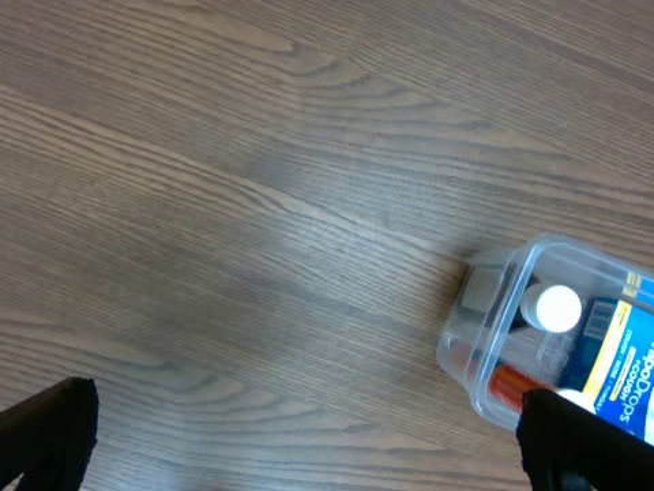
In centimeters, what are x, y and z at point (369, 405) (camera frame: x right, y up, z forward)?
(3.6, -13.7, 38.0)

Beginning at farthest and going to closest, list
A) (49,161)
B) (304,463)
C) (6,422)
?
(304,463) → (49,161) → (6,422)

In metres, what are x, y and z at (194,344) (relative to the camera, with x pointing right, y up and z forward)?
(-0.109, -0.081, 0.357)

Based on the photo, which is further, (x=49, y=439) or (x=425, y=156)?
(x=425, y=156)

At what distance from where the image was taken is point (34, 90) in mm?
337

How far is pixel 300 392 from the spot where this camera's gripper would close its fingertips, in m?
0.290

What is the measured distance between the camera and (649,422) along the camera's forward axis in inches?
14.84

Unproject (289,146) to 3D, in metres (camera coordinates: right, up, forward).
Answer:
(-0.032, 0.082, 0.368)

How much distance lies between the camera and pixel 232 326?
361mm

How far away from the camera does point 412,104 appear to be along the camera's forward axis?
15.10 inches

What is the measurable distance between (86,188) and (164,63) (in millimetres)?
119

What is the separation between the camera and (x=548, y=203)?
0.404 m

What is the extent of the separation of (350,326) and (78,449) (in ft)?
0.983

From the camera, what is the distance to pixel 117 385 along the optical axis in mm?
347

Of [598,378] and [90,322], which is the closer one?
[90,322]

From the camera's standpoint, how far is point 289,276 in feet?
1.208

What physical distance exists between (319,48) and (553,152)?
0.746ft

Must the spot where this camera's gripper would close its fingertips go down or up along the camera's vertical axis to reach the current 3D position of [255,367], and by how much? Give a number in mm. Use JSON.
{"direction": "down", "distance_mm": 67}

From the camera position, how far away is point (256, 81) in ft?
1.192

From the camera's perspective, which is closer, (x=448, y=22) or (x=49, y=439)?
(x=49, y=439)

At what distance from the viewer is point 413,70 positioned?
1.259ft

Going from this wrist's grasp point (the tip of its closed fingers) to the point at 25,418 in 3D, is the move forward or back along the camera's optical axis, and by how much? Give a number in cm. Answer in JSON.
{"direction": "back", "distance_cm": 2.5}

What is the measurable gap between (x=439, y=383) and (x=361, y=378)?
2.73 inches

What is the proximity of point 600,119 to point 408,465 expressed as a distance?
35.5 cm

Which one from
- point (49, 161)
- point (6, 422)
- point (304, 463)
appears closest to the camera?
point (6, 422)

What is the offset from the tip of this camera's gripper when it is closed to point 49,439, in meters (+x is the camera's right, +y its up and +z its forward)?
(-0.044, -0.001, -0.019)

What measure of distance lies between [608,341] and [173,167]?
385mm
